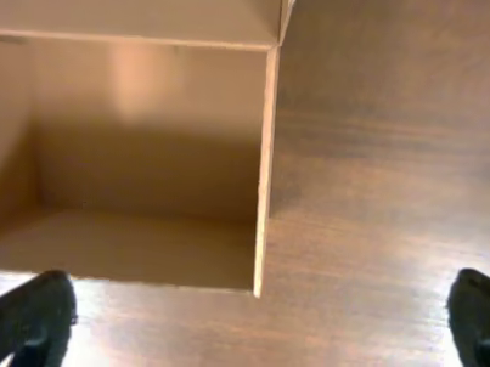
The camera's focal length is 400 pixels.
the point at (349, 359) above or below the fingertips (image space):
Below.
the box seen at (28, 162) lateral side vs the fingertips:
Left.
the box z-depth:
12 inches.
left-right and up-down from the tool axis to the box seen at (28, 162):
Left by 7 inches and down by 3 inches.
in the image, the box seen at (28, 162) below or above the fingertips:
Above.
